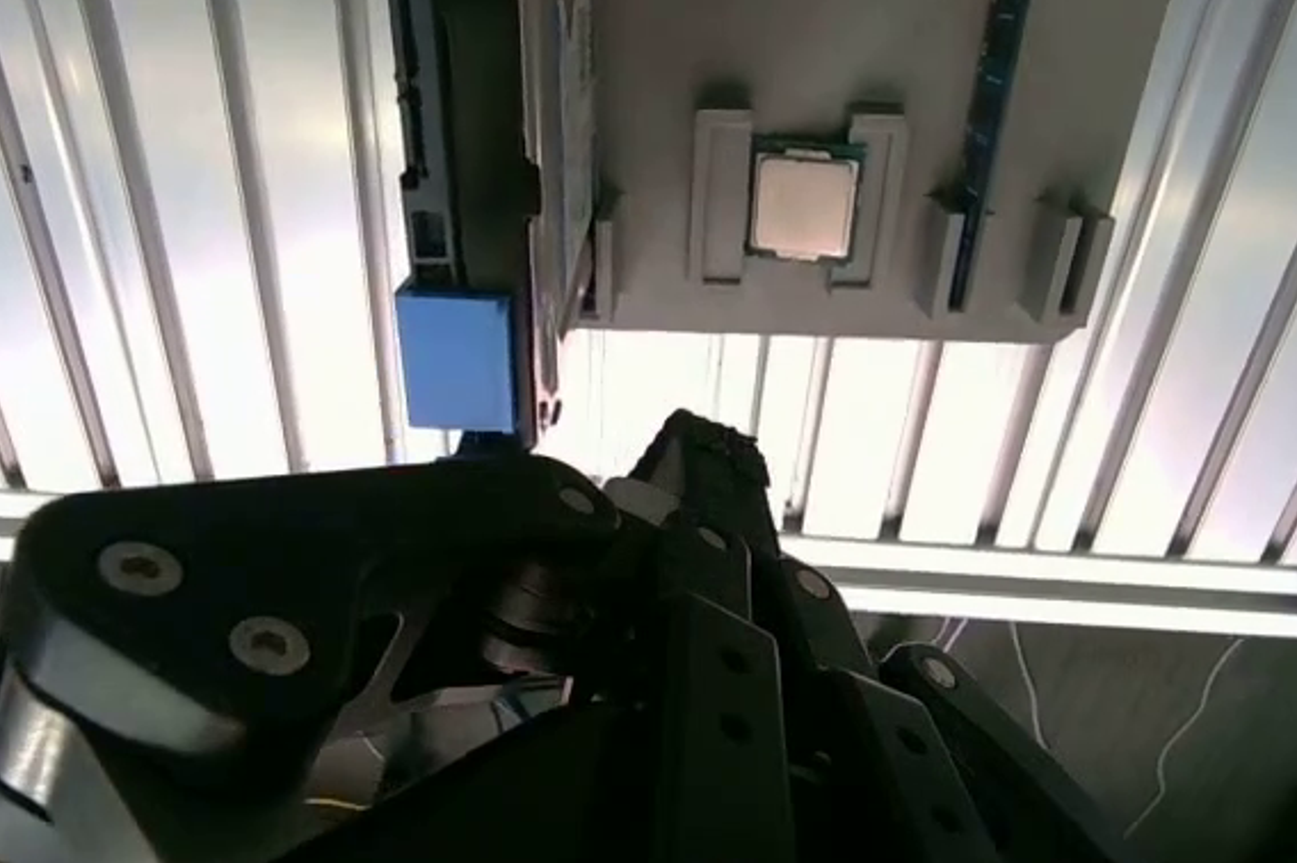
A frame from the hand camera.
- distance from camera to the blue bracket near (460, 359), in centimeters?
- Around 16.6 centimeters.
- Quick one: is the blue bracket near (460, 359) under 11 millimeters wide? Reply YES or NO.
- NO
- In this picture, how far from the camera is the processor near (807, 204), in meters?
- 0.286 meters or so.
